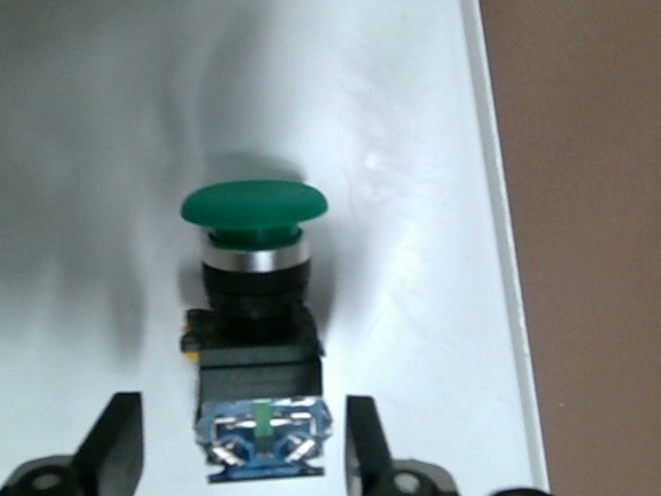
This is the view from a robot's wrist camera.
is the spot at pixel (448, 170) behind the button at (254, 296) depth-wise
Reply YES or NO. YES.
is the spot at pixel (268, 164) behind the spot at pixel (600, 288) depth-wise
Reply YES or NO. NO.
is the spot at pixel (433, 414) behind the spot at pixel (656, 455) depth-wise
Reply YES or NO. NO.
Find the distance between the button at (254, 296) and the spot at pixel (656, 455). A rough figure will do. 17 centimeters.
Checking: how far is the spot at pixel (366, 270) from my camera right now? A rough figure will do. 19 centimeters.
